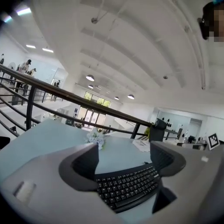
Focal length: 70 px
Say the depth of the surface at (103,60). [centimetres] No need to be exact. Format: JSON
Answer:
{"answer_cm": 302}
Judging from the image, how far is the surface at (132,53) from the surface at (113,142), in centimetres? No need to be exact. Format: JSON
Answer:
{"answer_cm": 320}
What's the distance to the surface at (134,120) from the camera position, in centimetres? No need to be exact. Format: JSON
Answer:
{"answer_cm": 84}
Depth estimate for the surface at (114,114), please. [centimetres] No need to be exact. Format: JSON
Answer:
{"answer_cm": 75}
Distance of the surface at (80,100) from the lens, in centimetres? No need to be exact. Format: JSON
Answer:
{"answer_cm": 60}
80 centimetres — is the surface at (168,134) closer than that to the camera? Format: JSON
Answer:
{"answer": false}
